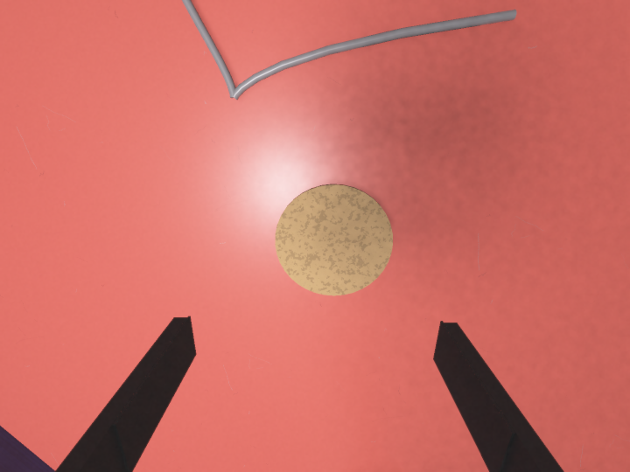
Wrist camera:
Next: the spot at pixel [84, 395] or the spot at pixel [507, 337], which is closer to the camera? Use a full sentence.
Of the two, the spot at pixel [84, 395] and the spot at pixel [507, 337], the one nearest the camera is the spot at pixel [507, 337].
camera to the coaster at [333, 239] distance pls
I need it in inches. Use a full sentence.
The distance between the lens and the coaster at [333, 239] is 10 inches.
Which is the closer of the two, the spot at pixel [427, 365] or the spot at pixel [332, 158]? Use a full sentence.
The nearer to the camera, of the spot at pixel [427, 365] and the spot at pixel [332, 158], is the spot at pixel [332, 158].
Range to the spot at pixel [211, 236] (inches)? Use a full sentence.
The scene depth at the spot at pixel [211, 236] is 10 inches.
